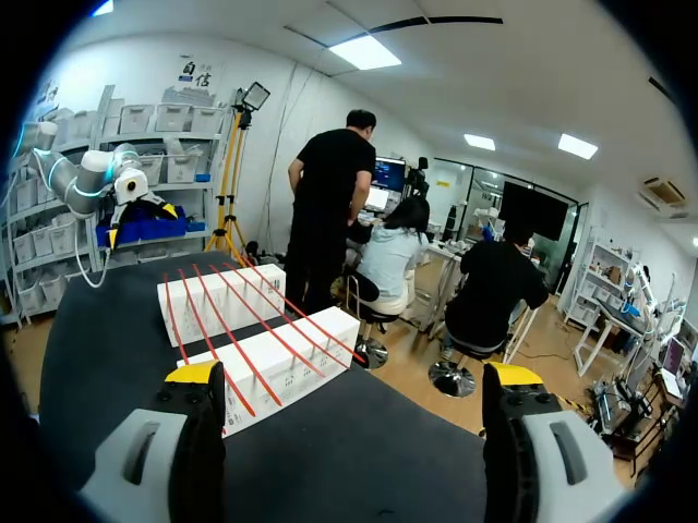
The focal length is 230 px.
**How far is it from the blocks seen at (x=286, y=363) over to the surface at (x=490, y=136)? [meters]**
4.352 m

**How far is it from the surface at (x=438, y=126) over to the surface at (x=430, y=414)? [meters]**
4.487 m

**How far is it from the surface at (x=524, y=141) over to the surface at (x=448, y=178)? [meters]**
2.525 m

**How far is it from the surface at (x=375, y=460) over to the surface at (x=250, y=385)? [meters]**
0.198 m

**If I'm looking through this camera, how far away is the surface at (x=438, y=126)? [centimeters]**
348.5 cm

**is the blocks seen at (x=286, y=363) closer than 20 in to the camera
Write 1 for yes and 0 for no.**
1

